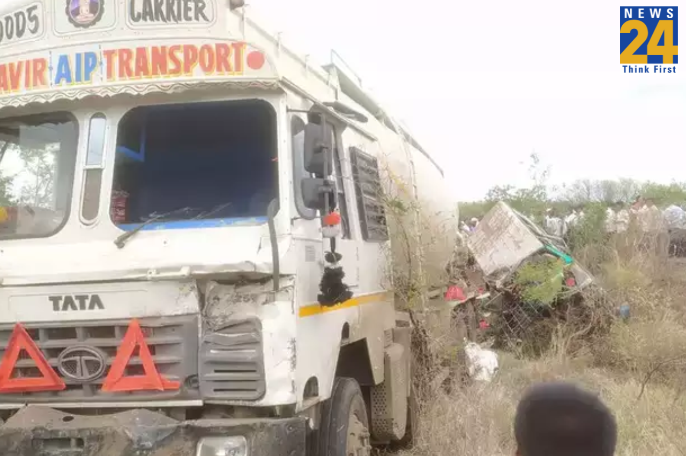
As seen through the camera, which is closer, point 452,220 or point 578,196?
point 452,220

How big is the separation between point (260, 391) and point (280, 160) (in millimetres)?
1275

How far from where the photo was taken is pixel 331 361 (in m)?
4.50

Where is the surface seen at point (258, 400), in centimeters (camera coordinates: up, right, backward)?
(-86, -43, -369)

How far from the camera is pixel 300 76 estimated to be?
4883 mm

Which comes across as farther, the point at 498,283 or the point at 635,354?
the point at 498,283

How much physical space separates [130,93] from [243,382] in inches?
68.2

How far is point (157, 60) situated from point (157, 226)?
0.93 metres

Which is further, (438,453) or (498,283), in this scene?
(498,283)

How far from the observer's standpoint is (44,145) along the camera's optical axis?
452 cm

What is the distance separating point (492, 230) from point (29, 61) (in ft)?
25.3

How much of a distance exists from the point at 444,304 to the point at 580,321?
2.18 metres

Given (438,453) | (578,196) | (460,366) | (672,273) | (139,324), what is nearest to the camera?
(139,324)

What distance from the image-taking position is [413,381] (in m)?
6.96

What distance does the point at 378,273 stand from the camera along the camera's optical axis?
20.1 feet

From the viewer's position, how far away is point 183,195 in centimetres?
455

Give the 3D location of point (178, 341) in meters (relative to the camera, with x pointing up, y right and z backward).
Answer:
(-0.58, -0.84, -3.78)

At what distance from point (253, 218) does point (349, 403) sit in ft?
5.01

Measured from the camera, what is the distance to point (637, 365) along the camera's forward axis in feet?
27.0

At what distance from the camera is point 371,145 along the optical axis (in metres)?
6.43

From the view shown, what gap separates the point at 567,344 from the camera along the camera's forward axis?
9516 millimetres

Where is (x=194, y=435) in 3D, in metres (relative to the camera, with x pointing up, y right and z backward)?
(-1.01, -0.72, -3.59)

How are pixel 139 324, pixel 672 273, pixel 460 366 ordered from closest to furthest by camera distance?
pixel 139 324 → pixel 460 366 → pixel 672 273
